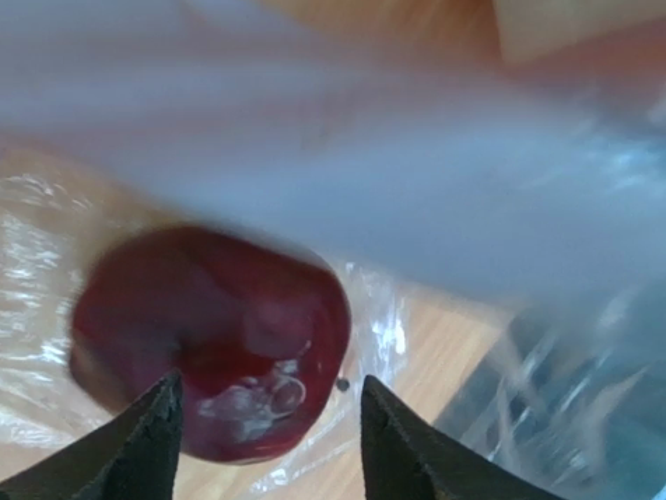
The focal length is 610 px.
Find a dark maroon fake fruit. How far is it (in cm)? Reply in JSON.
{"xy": [202, 306], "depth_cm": 21.7}
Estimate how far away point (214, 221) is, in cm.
22.8
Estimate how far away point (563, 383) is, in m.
0.301
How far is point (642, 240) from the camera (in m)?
0.279
